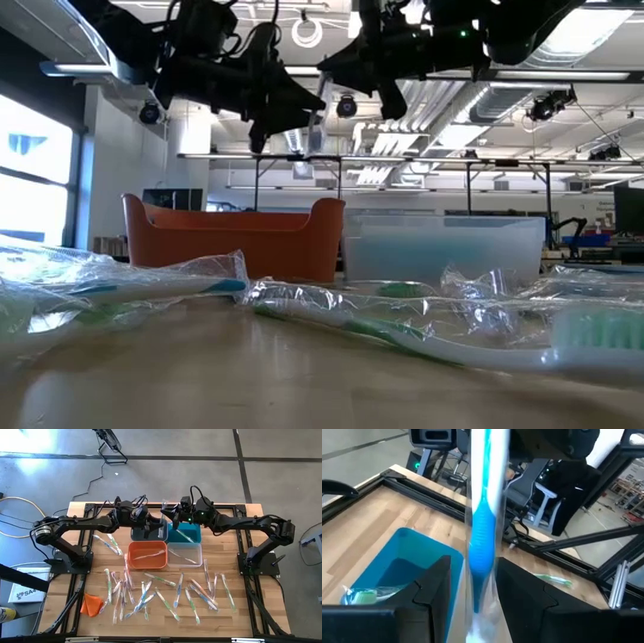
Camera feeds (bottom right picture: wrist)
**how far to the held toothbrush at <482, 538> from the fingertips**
0.030 m

